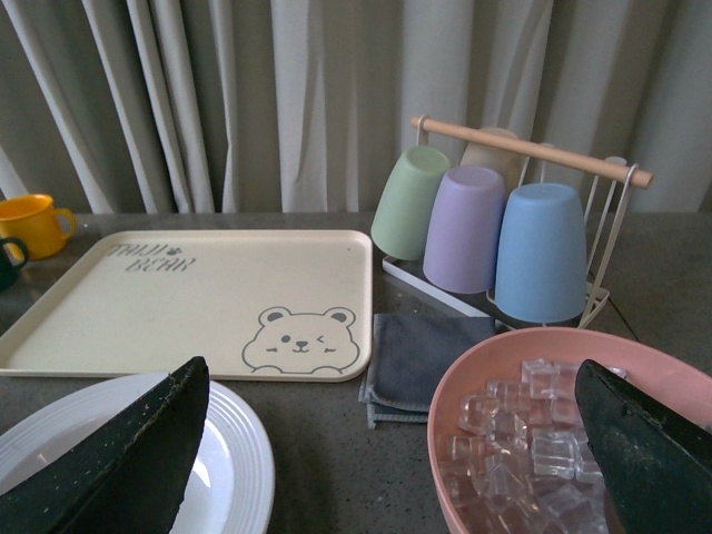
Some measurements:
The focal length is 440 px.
**Does the plate @ (230, 483) lie on the left-hand or right-hand side of the gripper?**
left

**Say whether the arm needs to shift left or right to align with the cup rack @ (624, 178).**
right

**If the gripper moves 50 centimetres in the direction it points, is it still short of the cup rack, or not? Return a boolean.**
False

